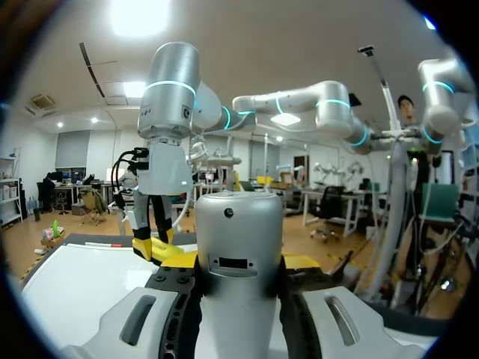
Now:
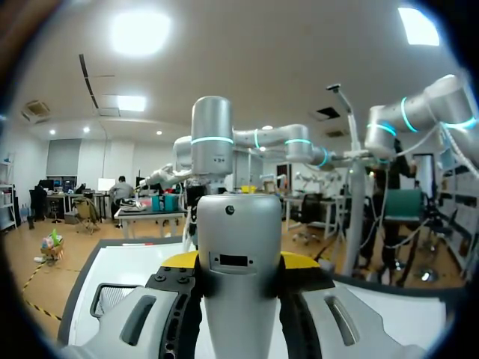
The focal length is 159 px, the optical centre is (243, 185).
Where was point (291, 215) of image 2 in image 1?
[309, 209]
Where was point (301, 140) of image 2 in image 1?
[339, 102]
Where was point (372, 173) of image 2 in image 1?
[415, 159]
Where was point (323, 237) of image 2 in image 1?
[343, 235]
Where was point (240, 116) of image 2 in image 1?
hidden
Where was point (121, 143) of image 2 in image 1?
[131, 132]
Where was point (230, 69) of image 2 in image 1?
[242, 48]
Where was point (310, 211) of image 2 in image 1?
[330, 205]
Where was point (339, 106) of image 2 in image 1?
[360, 92]
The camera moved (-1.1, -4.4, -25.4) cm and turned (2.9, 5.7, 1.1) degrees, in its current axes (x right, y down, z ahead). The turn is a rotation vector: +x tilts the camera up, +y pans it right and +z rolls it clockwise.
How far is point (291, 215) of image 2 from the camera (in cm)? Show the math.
Same point in image 1: (309, 209)
Lens distortion: too large to triangulate
Estimated depth ≈ 343.2 cm
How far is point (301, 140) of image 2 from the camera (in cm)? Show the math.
Same point in image 1: (339, 102)
Lens distortion: too large to triangulate
Estimated depth ≈ 68.2 cm
